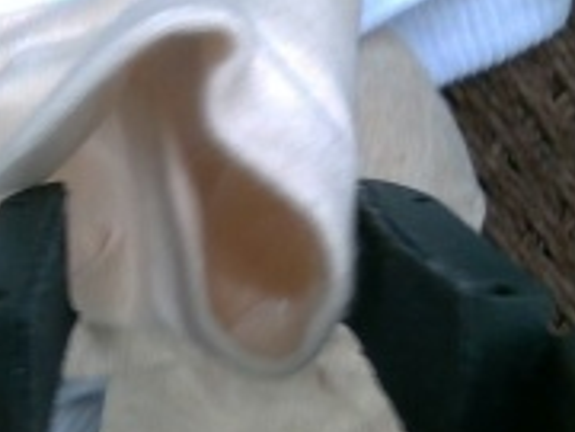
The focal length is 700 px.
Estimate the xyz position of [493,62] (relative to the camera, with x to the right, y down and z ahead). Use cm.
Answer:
(5.0, -3.9, 18.6)

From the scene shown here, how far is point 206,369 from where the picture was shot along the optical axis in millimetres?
162

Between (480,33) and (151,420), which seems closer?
(151,420)

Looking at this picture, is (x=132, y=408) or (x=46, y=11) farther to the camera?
(x=132, y=408)

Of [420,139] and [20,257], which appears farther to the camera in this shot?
[420,139]

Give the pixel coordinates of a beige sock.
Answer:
[225, 196]

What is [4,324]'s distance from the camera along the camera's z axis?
66 mm

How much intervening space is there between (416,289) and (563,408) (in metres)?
0.019

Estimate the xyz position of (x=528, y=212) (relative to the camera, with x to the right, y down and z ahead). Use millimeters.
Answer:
(62, -1, 200)

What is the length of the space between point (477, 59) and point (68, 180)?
12.4cm

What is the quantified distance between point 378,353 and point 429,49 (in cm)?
10.5

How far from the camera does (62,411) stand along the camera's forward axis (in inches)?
6.38

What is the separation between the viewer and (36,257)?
7.8 cm

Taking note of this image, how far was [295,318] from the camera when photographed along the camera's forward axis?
0.280ft

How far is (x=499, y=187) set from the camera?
0.650 feet

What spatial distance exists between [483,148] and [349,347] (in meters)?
0.069

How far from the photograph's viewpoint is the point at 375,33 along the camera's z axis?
0.534 feet

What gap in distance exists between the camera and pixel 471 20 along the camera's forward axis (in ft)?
0.583
